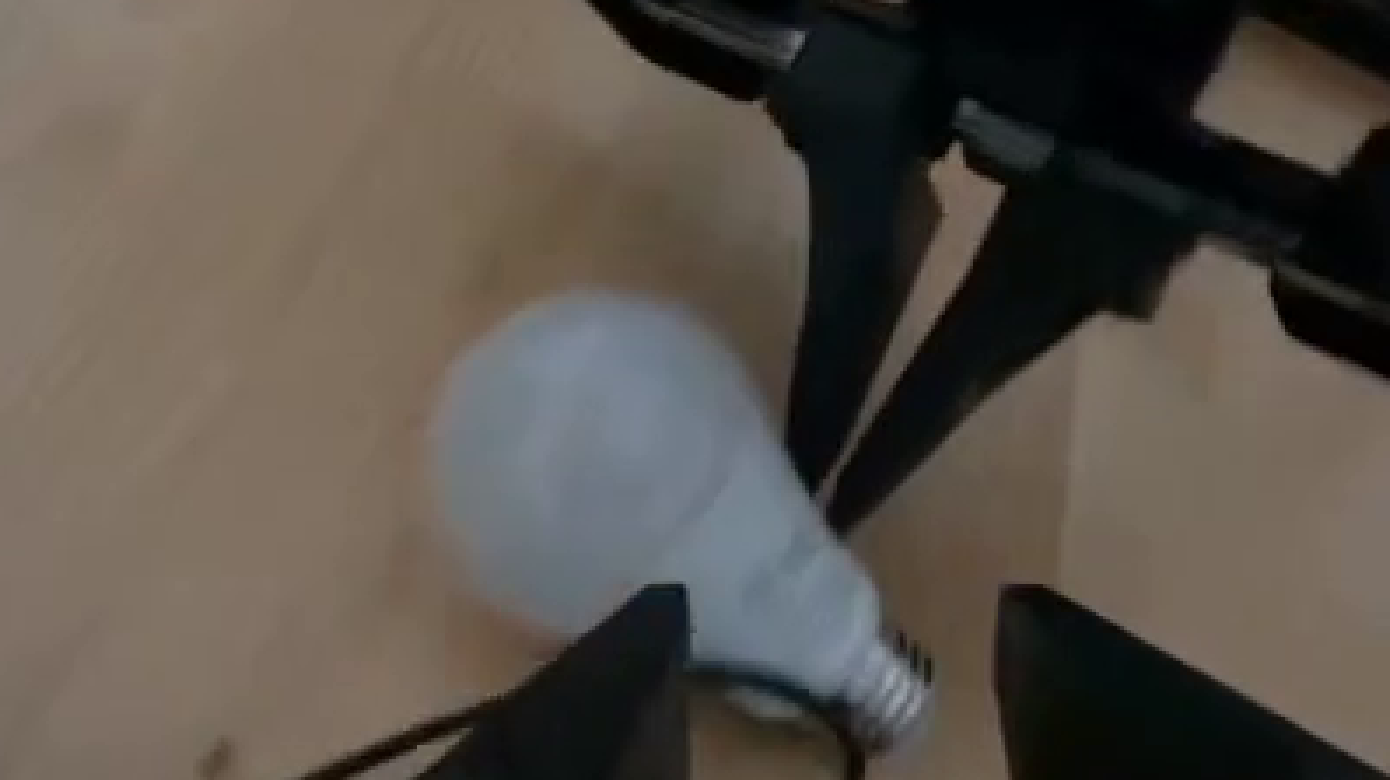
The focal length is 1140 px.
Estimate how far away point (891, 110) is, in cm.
21.4
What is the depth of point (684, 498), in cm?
19.9
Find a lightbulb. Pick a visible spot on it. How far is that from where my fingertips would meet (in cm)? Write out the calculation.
Where the fingertips would meet: at (838, 629), depth ≈ 11.0 cm
Lightbulb: at (610, 473), depth ≈ 19.8 cm
Ahead = object depth - fingertip depth = 19.8 - 11.0 = 8.8 cm
Right of the fingertips ≈ -3.1 cm
Down from the fingertips ≈ -1.2 cm
Distance = sqrt(ahead^2 + right^2 + down^2) = sqrt(8.8^2 + (-3.1)^2 + (-1.2)^2) = 9.4 cm
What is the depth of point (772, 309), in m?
0.268
